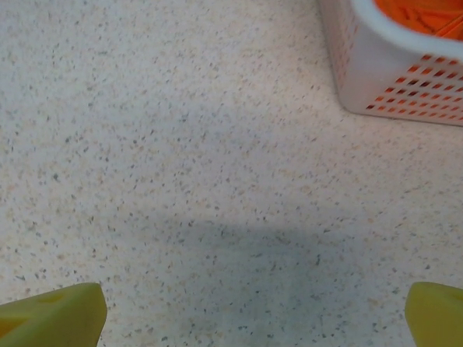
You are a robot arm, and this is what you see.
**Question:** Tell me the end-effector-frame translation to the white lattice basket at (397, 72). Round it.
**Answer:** Right: 10cm, up: 5cm, forward: 16cm.

